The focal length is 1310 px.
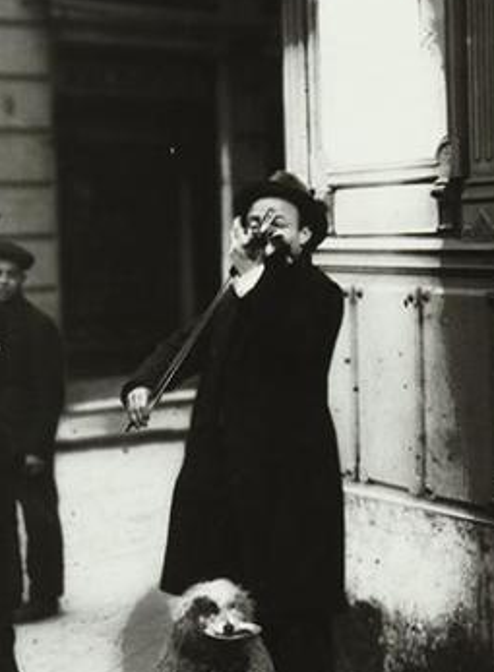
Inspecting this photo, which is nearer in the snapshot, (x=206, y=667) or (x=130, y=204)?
(x=206, y=667)

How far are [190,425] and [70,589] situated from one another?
0.92 meters

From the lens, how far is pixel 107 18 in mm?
5436

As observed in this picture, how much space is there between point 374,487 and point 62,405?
3.93ft

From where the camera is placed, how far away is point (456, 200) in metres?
4.32

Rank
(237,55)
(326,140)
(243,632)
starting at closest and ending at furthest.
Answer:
(243,632) < (326,140) < (237,55)

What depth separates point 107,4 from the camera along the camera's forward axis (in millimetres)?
5320

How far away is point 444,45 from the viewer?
4273mm

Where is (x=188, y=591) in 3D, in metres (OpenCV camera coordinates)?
(-0.18, 0.80, 4.08)

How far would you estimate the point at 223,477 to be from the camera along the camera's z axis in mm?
4274

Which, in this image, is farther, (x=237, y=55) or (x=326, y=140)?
(x=237, y=55)

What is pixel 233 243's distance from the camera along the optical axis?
4.26 metres

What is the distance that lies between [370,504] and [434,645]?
535 mm

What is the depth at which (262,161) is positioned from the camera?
16.2 ft

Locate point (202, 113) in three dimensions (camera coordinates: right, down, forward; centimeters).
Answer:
(-18, -91, 538)

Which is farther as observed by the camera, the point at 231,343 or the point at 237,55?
the point at 237,55

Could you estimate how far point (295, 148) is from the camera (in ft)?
15.9

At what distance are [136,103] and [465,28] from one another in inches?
67.9

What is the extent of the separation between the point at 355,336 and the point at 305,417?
517mm

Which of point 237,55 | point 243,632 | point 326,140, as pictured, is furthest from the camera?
point 237,55

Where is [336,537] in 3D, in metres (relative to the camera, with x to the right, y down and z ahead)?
(0.29, 0.66, 4.32)

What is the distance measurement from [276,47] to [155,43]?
0.80 m

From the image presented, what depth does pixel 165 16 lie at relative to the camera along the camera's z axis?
6072 millimetres
